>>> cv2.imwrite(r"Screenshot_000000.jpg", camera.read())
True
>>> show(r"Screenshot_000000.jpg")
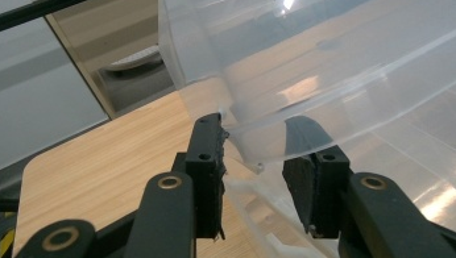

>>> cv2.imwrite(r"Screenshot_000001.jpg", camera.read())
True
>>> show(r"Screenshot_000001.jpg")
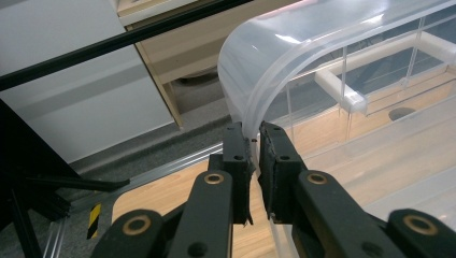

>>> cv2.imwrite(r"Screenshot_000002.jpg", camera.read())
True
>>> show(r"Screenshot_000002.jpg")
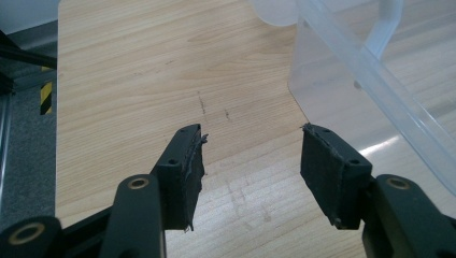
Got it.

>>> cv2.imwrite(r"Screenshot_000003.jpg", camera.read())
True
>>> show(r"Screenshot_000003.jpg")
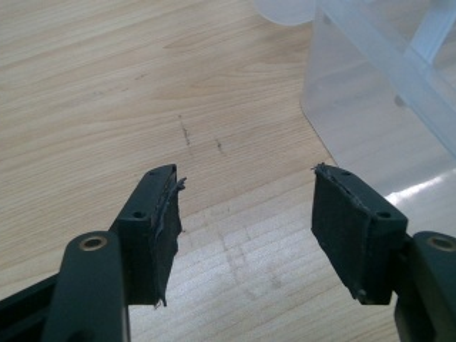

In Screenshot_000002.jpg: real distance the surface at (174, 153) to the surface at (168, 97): 18 centimeters
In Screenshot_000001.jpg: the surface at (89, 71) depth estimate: 115 centimeters
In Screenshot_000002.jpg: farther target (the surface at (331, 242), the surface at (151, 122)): the surface at (151, 122)
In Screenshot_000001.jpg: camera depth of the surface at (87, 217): 117 centimeters
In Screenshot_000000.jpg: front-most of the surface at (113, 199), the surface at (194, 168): the surface at (194, 168)
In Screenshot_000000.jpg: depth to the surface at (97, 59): 132 centimeters
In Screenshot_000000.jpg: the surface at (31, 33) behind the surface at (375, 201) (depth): 106 centimeters
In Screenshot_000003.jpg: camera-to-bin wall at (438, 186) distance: 14 centimeters
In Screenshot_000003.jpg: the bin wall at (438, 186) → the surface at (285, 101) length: 13 centimeters
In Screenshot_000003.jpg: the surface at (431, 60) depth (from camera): 12 centimeters
